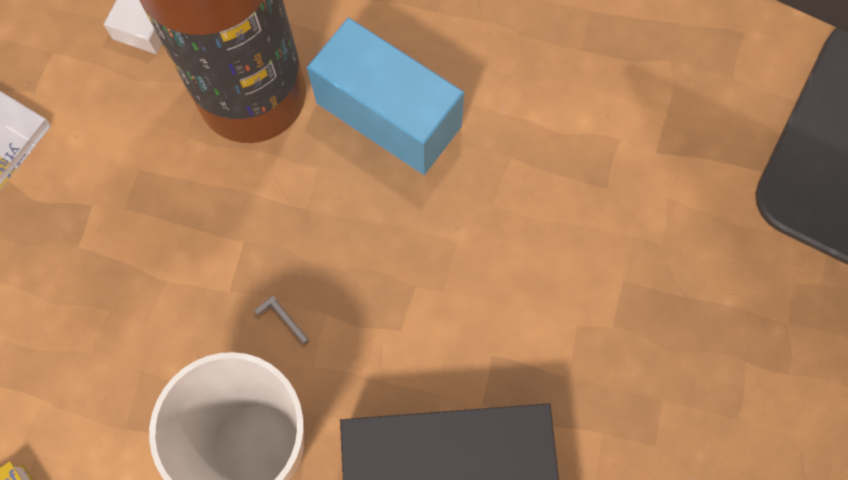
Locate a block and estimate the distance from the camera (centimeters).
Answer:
(386, 95), 62.1 centimeters

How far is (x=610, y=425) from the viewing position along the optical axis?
0.615 meters

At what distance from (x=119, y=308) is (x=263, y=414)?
0.392 feet

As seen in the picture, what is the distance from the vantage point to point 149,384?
2.051 feet

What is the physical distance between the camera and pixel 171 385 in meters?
0.524

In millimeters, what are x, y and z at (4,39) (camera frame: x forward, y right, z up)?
(698, -297, 142)

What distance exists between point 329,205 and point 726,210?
0.868 feet

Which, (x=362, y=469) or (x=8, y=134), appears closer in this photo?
(x=362, y=469)

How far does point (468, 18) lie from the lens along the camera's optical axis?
27.56 inches

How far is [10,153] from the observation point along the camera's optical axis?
25.99 inches

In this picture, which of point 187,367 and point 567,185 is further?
point 567,185

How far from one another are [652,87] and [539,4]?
10.0cm

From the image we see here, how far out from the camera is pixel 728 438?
2.008ft

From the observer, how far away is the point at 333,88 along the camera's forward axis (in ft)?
2.069

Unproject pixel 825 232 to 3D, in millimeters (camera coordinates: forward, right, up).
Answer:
(641, 261, 5)

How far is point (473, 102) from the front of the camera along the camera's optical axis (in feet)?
2.234

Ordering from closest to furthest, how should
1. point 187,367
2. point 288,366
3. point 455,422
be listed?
point 187,367 < point 455,422 < point 288,366

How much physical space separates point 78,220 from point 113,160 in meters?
0.047
